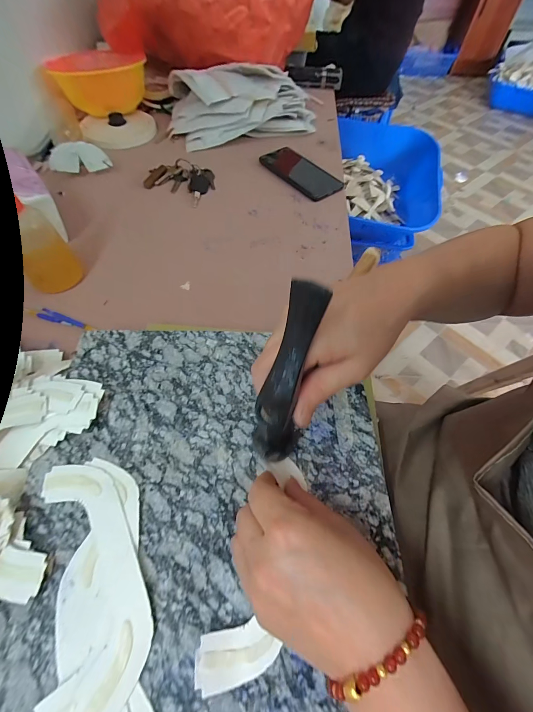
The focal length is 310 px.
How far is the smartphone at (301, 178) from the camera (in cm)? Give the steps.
Edges: (268, 153), (333, 195)
Real size across the view ≈ 14.7 cm
Apparent size = √((333 − 268)² + (195 − 153)²) = 77 px
Distance from the camera = focal length × real size / apparent size = 310 × 14.7 / 77 = 59.2 cm
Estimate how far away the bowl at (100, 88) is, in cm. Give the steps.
Edges: (44, 68), (144, 68)
Real size across the view ≈ 21.5 cm
Apparent size = 144 − 44 = 100 px
Distance from the camera = focal length × real size / apparent size = 310 × 21.5 / 100 = 66.7 cm
